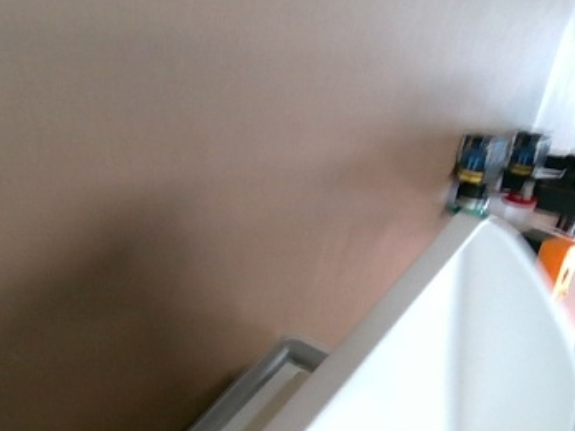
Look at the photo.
Camera-to-orange box at pixel (559,263) range?
(A) 754 millimetres (B) 1644 millimetres
Answer: (A)
Camera-to-spot at pixel (332,393) range?
(A) 220 millimetres (B) 422 millimetres
Answer: (A)
Camera-to-spot at pixel (123,369) range?
(A) 346 millimetres (B) 207 millimetres (C) 578 millimetres (D) 966 millimetres
Answer: (A)
Camera-to-spot at pixel (443,184) range?
(A) 591 millimetres (B) 1076 millimetres
Answer: (A)
Camera-to-spot at pixel (119,365) range?
(A) 344 millimetres (B) 154 millimetres (C) 230 millimetres
Answer: (A)
Camera-to-spot at pixel (504,20) range?
(A) 573 millimetres (B) 286 millimetres
Answer: (A)
How far does the camera sit from the spot at pixel (306,279)?
(A) 898 millimetres (B) 462 millimetres
Answer: (B)
If I'm looking through this camera, how far away is the spot at pixel (199,232)?
(A) 358 millimetres (B) 170 millimetres
Answer: (A)
